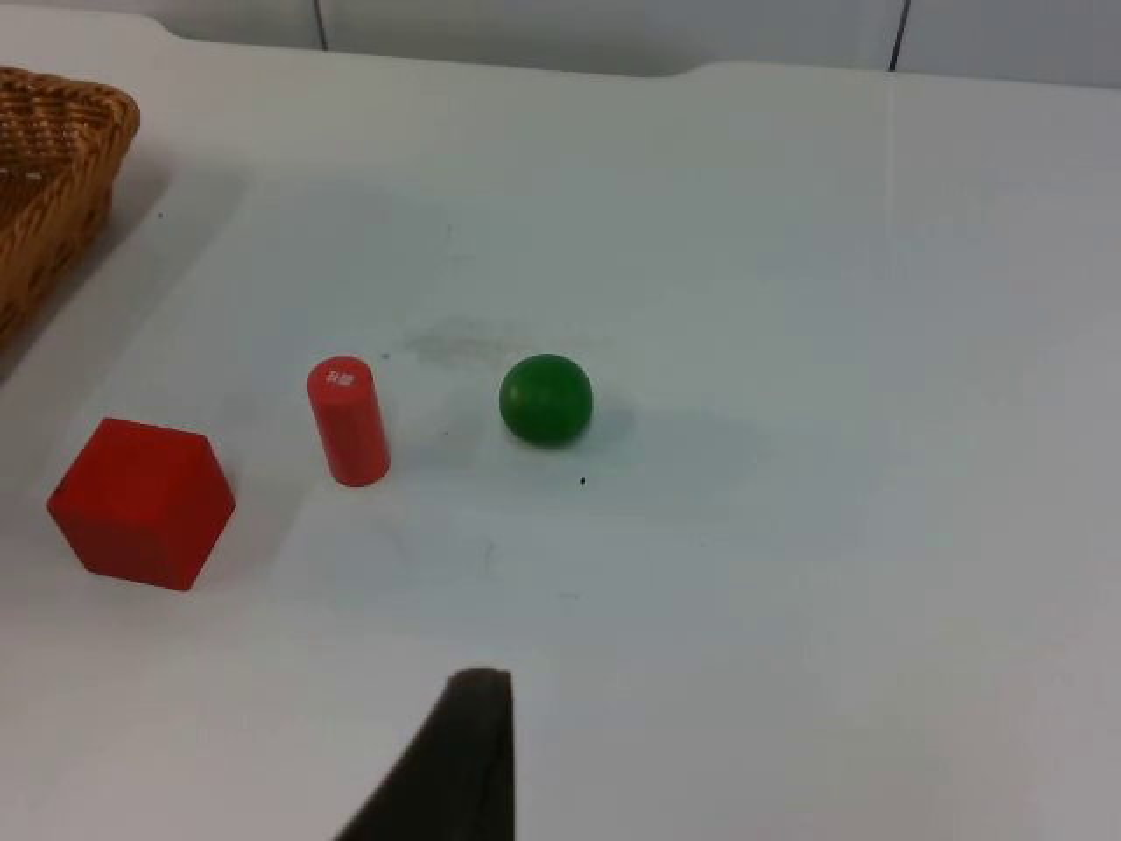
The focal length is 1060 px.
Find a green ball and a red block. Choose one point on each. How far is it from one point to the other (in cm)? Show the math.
Green ball: pixel (547, 389), depth ~ 48.1 cm
Red block: pixel (142, 503), depth ~ 42.2 cm
Offset across the image ~ 16.5 cm
Depth offset = 48.1 - 42.2 = 5.9 cm
Total distance = sqrt(offset across the image**2 + depth offset**2) = sqrt(16.5**2 + 5.9**2) = 17.5 cm
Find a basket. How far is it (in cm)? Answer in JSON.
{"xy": [67, 130], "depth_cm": 59.9}
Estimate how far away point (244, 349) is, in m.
0.55
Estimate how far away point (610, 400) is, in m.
0.53
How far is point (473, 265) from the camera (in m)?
0.59
